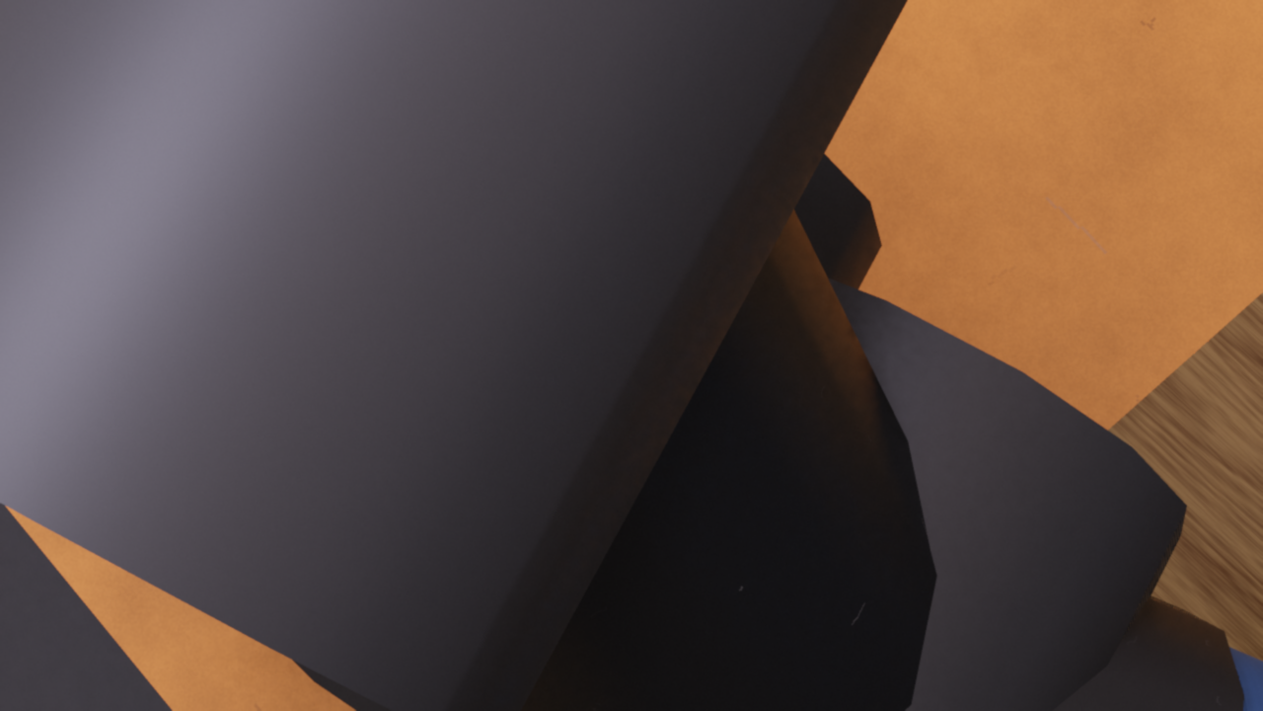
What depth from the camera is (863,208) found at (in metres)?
0.387

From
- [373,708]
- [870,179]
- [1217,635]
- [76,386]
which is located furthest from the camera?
[870,179]

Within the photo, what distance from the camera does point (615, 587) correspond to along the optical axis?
267mm

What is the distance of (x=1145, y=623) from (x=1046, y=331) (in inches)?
6.63

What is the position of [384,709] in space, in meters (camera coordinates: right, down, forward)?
(-0.054, 0.078, 0.473)

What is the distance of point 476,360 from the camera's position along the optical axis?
0.661 ft

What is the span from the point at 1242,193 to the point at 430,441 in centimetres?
37.5

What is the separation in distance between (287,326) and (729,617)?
106mm

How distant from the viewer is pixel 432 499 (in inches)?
7.96

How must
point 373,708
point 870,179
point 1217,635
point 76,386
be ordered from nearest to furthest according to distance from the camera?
point 76,386 < point 1217,635 < point 373,708 < point 870,179

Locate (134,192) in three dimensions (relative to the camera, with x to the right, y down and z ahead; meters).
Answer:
(-0.044, -0.014, 0.190)

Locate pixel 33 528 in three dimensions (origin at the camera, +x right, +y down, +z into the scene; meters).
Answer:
(-0.143, 0.041, 0.514)

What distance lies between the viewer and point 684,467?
0.258 metres

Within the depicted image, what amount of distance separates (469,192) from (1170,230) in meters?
0.362

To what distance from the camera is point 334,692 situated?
0.476 metres

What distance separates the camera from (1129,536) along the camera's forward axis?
0.346m

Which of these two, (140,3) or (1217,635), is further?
(1217,635)

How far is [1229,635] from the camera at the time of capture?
141.2 cm

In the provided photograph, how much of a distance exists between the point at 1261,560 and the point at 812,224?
1.124 m

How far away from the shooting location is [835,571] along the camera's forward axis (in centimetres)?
29.3

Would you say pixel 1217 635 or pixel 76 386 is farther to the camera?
pixel 1217 635

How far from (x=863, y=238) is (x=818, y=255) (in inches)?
0.67

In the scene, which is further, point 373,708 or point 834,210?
point 373,708
